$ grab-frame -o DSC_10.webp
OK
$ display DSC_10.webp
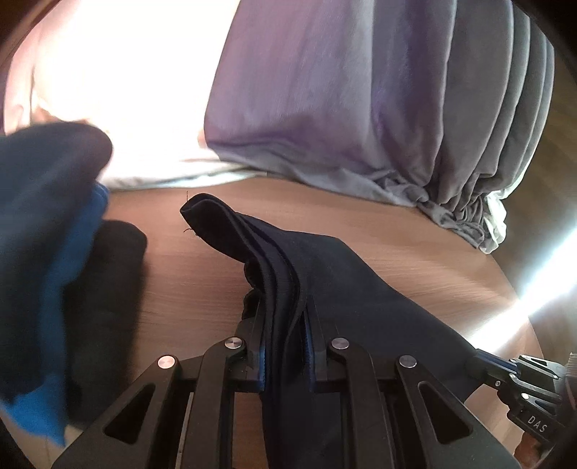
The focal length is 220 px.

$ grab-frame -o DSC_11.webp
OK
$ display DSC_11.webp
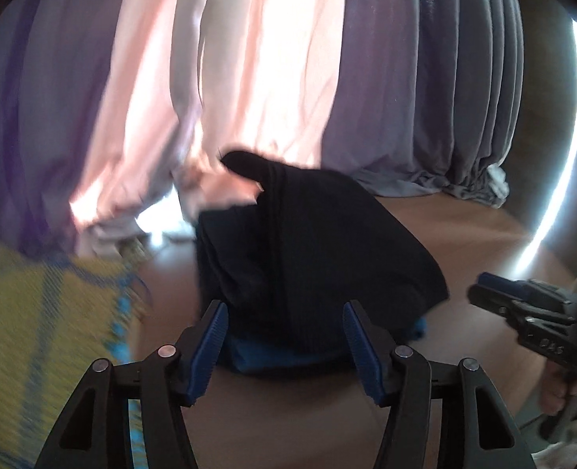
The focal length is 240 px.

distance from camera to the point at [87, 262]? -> 0.334 m from the camera.
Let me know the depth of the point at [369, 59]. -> It's 0.381 m away.
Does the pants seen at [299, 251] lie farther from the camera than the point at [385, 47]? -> nope
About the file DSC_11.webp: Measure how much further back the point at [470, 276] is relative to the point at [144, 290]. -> Something like 0.053 m.
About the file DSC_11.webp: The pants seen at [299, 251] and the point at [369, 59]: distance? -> Looks like 0.450 m.
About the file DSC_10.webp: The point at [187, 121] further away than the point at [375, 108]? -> nope
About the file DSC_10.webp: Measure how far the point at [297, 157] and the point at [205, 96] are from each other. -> They're about 0.199 m apart.
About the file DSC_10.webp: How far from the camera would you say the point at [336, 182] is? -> It's roughly 0.408 m from the lens.
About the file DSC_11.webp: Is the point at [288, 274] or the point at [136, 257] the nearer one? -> The point at [288, 274] is closest.
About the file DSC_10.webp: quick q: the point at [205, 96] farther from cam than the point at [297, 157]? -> nope
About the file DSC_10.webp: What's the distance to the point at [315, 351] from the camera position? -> It's 0.074 m away.
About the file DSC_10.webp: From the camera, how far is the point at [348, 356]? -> About 0.069 m.
